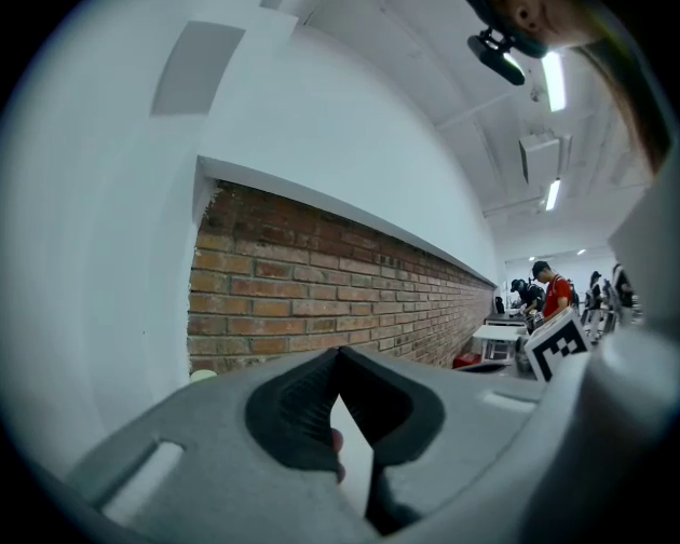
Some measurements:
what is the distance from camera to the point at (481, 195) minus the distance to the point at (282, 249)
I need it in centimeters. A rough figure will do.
197 centimetres.

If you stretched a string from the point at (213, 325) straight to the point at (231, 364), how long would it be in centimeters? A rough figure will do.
12 centimetres.

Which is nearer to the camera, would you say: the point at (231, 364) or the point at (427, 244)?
The point at (231, 364).

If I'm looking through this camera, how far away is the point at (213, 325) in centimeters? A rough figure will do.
37 centimetres.

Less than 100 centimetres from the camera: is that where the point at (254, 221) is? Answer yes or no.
Yes.

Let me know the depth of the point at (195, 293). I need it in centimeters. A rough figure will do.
35 centimetres.

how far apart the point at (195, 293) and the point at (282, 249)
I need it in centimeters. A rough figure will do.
28 centimetres.

